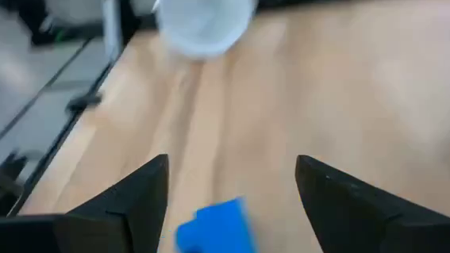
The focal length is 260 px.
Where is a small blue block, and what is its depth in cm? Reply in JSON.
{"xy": [213, 238], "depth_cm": 19.0}
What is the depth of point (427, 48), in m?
0.337
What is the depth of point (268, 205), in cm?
23.1
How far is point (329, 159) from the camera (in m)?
0.251
